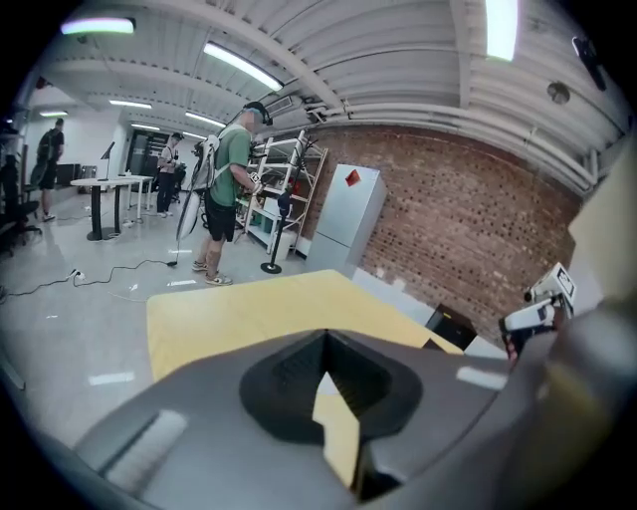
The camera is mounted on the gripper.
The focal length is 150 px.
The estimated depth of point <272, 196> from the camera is 115.6 in.
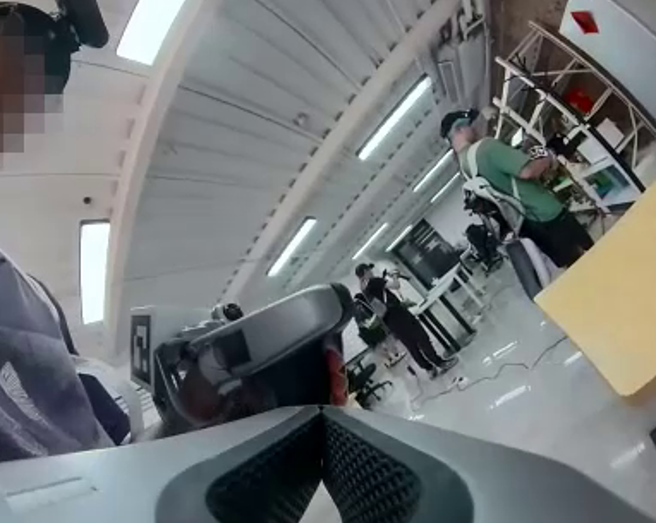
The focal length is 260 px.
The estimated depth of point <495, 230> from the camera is 62.2 in.
